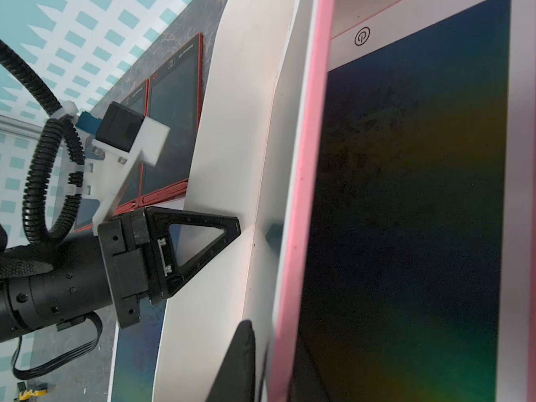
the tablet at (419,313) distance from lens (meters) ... 0.165
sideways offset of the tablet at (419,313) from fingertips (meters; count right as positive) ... 0.091
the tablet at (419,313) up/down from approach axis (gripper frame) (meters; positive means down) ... 0.050
